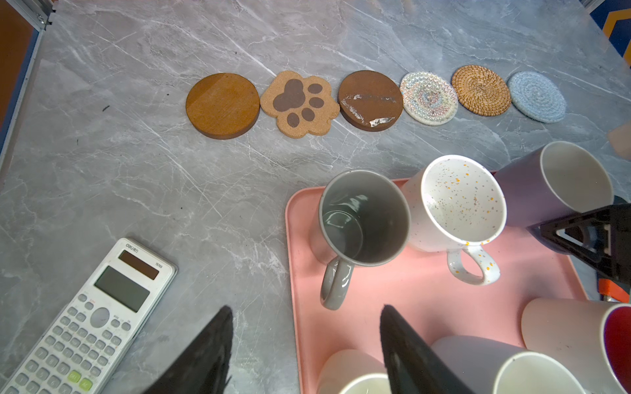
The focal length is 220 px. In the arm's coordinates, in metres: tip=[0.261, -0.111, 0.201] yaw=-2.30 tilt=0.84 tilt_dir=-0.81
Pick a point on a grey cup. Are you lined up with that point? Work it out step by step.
Grey cup: pixel (360, 226)
Spot straight below the gripper: (291, 298)
Offset right in the image: about 0.089 m
Offset up in the image: about 0.081 m
Image right, in the arm's axes = (cos(yaw), sin(yaw)) = (cos(-2.30), sin(-2.30)) = (-0.666, -0.746)
Image up, in the arm's axes = (-sin(yaw), cos(yaw)) = (0.746, -0.666)
Move = offset right * image right + offset up * image up = 0.089 * (-0.666, -0.746) + 0.081 * (0.746, -0.666) = (0.001, -0.120) m
Goal = tip + move = (0.261, -0.111) + (0.001, -0.120) = (0.262, -0.231) m
Distance to move = sqrt(0.001^2 + (-0.120)^2) = 0.120 m
Lined up (within 0.02 m)? 0.120 >= 0.02, so no
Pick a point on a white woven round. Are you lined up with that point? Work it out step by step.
White woven round: pixel (430, 97)
Spot straight below the gripper: (291, 298)
Offset right in the image: about 0.233 m
Offset up in the image: about 0.294 m
Image right, in the arm's axes = (cos(yaw), sin(yaw)) = (cos(-2.30), sin(-2.30)) = (-0.666, -0.746)
Image up, in the arm's axes = (-sin(yaw), cos(yaw)) = (0.746, -0.666)
Move = offset right * image right + offset up * image up = 0.233 * (-0.666, -0.746) + 0.294 * (0.746, -0.666) = (0.064, -0.370) m
Goal = tip + move = (0.261, -0.111) + (0.064, -0.370) = (0.325, -0.481) m
Distance to move = sqrt(0.064^2 + (-0.370)^2) = 0.375 m
Lined up (within 0.02 m)? 0.375 >= 0.02, so no
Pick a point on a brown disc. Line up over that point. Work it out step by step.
Brown disc: pixel (222, 100)
Spot straight below the gripper: (291, 298)
Offset right in the image: about -0.111 m
Offset up in the image: about 0.261 m
Image right, in the arm's axes = (cos(yaw), sin(yaw)) = (cos(-2.30), sin(-2.30)) = (-0.666, -0.746)
Image up, in the arm's axes = (-sin(yaw), cos(yaw)) = (0.746, -0.666)
Move = offset right * image right + offset up * image up = -0.111 * (-0.666, -0.746) + 0.261 * (0.746, -0.666) = (0.269, -0.091) m
Goal = tip + move = (0.261, -0.111) + (0.269, -0.091) = (0.530, -0.202) m
Distance to move = sqrt(0.269^2 + (-0.091)^2) = 0.284 m
Lined up already (within 0.02 m)? 0.284 >= 0.02, so no
